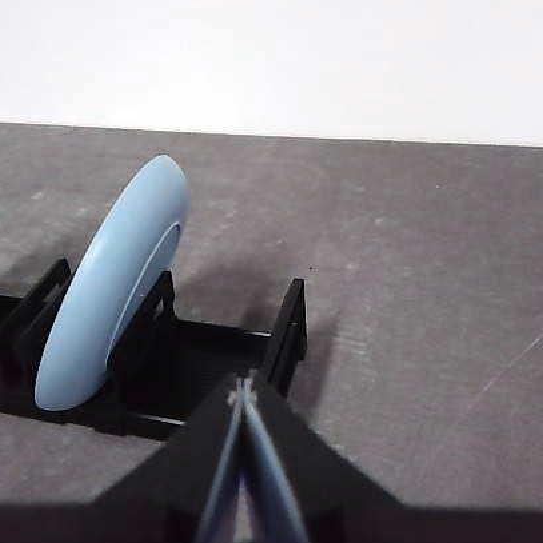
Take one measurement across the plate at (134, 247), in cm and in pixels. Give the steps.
Real size ≈ 17.9 cm
Edge pixels: (42, 407), (179, 168)
Size in the image = √((179 − 42)² + (407 − 168)²) = 275 px
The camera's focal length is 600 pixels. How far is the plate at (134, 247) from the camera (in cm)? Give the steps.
Depth = focal length × real size / size in the image = 600 × 17.9 / 275 = 39.1 cm
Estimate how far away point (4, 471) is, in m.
0.43
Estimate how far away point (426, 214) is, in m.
0.64
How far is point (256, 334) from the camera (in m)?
0.50
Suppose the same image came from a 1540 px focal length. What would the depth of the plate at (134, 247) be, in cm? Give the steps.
Depth = focal length × real size / size in the image = 1540 × 17.9 / 275 = 100.2 cm
